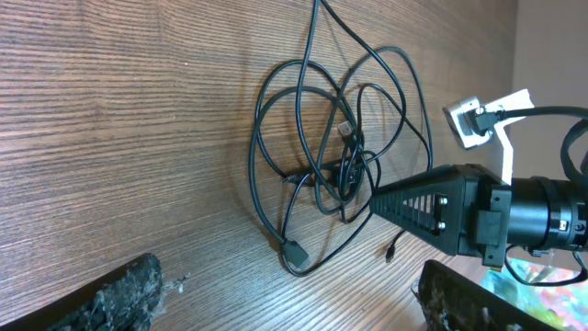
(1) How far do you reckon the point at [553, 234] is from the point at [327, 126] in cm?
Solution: 19
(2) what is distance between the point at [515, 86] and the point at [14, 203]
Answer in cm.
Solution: 97
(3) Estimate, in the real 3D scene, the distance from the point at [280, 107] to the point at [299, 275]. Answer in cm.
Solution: 14
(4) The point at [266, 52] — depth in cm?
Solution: 22
